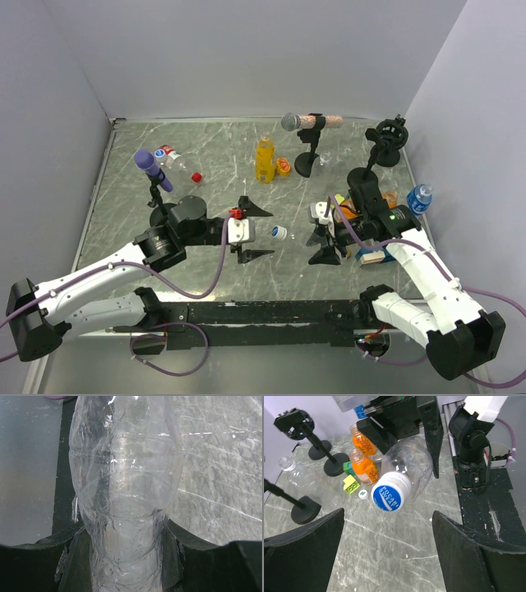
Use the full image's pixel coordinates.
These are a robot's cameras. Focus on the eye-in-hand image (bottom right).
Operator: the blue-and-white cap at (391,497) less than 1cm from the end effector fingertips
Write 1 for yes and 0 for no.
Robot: 0
